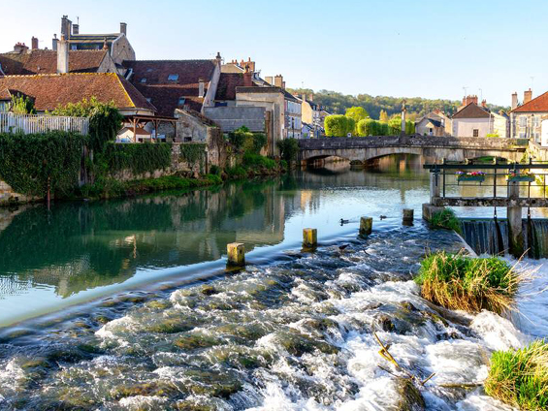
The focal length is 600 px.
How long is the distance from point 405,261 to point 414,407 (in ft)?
25.1

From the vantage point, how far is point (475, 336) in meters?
9.71

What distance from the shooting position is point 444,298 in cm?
1117

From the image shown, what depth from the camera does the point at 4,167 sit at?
23.0 m

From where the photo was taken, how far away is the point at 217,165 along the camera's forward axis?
131 ft

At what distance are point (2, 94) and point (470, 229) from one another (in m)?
25.9

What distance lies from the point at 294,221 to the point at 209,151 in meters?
17.4

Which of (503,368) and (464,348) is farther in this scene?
(464,348)

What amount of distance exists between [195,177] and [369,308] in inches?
1054

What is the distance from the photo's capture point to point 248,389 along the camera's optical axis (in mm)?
7438

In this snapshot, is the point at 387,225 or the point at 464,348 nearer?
the point at 464,348

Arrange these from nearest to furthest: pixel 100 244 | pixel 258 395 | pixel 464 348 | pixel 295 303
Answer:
pixel 258 395 → pixel 464 348 → pixel 295 303 → pixel 100 244

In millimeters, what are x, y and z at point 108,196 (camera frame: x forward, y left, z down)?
(27912, 7716, -428)

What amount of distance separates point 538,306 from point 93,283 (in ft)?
30.1

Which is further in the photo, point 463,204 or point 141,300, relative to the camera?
point 463,204

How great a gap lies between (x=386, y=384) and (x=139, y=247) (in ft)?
34.9

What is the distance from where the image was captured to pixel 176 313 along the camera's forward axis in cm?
1015

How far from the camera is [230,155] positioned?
139 ft

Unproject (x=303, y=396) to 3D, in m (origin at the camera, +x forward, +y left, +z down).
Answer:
(7.41, -0.35, 2.33)

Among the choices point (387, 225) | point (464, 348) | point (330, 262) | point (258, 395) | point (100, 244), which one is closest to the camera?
point (258, 395)

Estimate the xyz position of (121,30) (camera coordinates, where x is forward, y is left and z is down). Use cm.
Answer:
(5276, 1346, -1548)

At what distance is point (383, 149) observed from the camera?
53.4 m

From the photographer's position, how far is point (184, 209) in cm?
2548
